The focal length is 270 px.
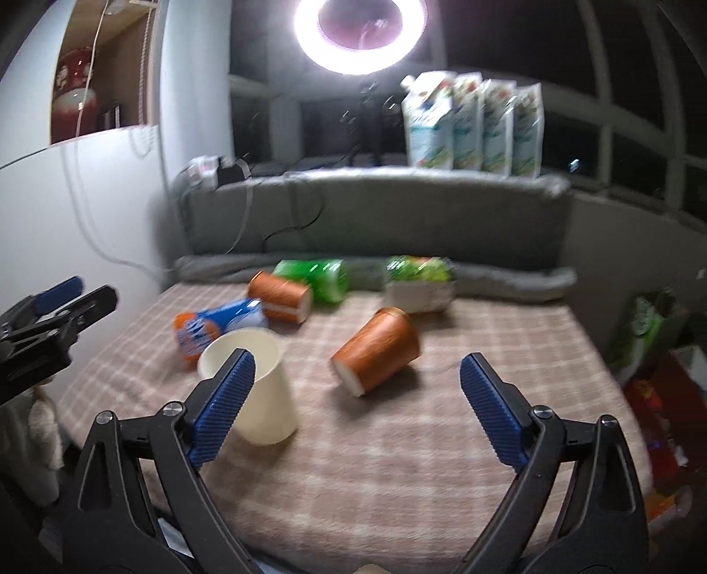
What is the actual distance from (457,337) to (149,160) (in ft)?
2.369

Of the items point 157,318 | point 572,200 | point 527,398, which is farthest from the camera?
point 157,318

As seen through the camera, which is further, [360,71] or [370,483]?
[360,71]

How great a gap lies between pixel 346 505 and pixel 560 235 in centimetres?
51.9

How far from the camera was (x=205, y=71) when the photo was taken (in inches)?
20.88

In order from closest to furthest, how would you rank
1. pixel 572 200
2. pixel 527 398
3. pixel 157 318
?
pixel 527 398 < pixel 572 200 < pixel 157 318

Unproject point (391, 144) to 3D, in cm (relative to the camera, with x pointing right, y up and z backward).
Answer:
(15.5, 59.0, -107.5)

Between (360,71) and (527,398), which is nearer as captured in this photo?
(527,398)

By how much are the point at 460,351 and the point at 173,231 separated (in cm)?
68.1

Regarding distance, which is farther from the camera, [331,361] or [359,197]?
[359,197]

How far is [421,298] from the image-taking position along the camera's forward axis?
364 millimetres

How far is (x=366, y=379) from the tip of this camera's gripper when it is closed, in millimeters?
136

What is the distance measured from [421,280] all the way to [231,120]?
807 mm

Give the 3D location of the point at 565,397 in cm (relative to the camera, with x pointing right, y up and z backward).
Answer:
(24.0, -13.4, -22.0)

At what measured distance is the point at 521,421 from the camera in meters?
0.062

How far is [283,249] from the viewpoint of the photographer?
0.526 m

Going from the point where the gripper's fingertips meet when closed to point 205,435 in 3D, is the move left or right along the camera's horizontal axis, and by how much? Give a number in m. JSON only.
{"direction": "left", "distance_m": 0.046}

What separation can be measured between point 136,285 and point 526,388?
73.1cm

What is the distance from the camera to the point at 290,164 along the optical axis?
1142 millimetres

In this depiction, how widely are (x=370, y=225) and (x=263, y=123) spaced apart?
3.073 feet

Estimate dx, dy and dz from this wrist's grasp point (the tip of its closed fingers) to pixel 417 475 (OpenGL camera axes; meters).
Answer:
(0.051, -0.129, -0.053)

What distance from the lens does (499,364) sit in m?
0.290

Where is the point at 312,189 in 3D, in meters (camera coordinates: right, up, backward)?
(-0.076, 0.160, -0.458)

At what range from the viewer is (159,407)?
23.5 cm

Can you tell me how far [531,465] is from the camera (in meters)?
0.044

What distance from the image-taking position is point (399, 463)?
0.641 ft

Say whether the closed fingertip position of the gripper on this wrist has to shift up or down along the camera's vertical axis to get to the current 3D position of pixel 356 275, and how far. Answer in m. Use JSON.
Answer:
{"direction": "up", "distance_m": 0.044}
